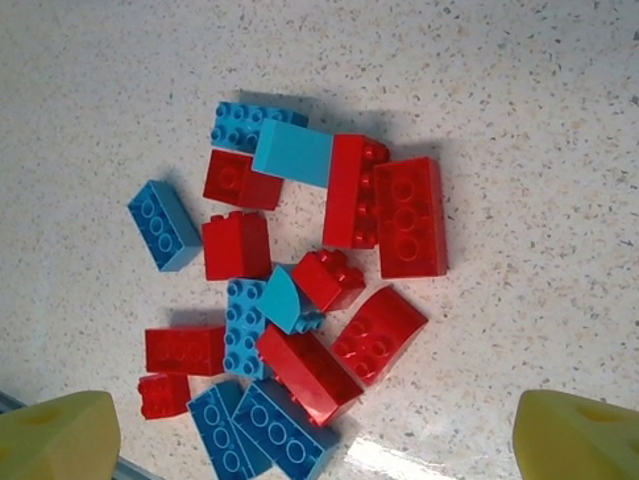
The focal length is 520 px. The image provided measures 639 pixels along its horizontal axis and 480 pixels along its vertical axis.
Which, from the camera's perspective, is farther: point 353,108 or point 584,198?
point 353,108

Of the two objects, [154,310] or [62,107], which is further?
[62,107]

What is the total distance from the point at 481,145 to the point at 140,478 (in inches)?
14.14

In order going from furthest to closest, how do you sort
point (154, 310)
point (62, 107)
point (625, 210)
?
point (62, 107) → point (154, 310) → point (625, 210)

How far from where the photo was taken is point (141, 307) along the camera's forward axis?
0.414m

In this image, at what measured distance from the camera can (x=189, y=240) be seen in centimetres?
36.9

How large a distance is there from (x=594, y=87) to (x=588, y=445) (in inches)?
9.16

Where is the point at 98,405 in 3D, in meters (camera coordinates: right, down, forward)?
(-0.037, 0.028, 0.086)

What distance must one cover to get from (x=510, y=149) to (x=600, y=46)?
0.211 ft

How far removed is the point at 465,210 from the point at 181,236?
0.196m

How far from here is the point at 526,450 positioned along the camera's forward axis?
9.2 centimetres

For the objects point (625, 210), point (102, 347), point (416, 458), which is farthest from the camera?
point (102, 347)

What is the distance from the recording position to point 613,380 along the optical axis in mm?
249

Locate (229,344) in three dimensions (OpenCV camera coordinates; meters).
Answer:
(-0.059, 0.069, 0.340)

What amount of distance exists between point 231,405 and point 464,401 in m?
0.150

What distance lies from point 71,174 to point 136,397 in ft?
0.693

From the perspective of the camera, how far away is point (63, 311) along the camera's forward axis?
467 millimetres

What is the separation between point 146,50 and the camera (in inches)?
16.60

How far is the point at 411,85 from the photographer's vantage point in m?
0.304

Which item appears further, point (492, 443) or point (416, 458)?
point (416, 458)

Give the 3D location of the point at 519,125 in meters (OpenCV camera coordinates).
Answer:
(0.106, -0.060, 0.273)

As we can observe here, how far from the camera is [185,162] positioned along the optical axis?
0.395m

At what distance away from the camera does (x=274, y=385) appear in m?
0.331
